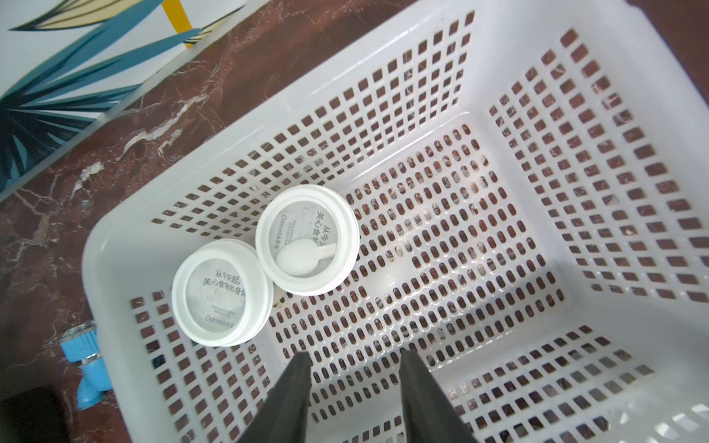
Pixel (342, 350): more than 38cm from the lens or not? (yes/no)
No

please estimate depth for pixel (356, 73)
Measure in cm.
14.8cm

What distance separates pixel (547, 242) from the camera, in cm?
21.4cm

What is the depth separation between pixel (259, 283) and pixel (323, 22), the farther of the two, in cm?
8.5cm

Pixel (626, 26) — depth, in cm?
12.5cm

Pixel (67, 277) is how far from the camera, in cm?
29.4cm

